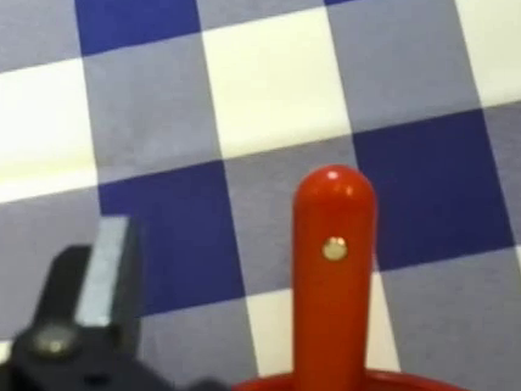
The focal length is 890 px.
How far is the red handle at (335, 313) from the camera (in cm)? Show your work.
Actual span ≈ 1.6 cm
Edge pixels: (294, 312), (368, 314)
Span in the image = √((368 − 294)² + (314 − 312)²) = 74 px
Distance from the camera = focal length × actual span ÷ span in the image = 890 × 1.6 ÷ 74 = 19.2 cm
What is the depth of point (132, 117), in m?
0.291
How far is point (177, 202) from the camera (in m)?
0.283
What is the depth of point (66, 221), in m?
0.286
